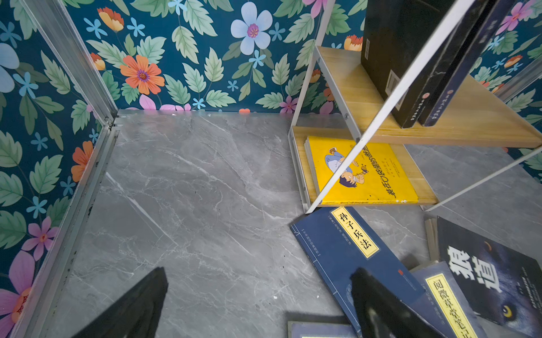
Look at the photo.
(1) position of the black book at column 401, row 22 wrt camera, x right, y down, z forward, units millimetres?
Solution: (144, -142, 194)
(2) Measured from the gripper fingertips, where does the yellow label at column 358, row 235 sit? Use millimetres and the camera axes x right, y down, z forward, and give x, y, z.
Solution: (180, 64, 257)
